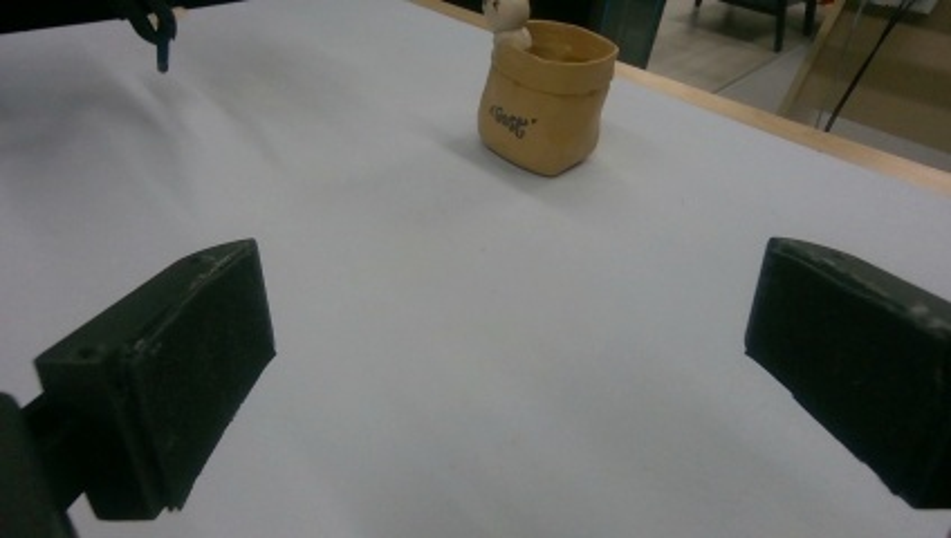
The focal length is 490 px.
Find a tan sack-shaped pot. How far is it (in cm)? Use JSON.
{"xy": [550, 79], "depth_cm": 28.5}
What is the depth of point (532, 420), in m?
0.194
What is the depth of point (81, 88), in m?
0.390
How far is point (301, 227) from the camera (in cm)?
27.5
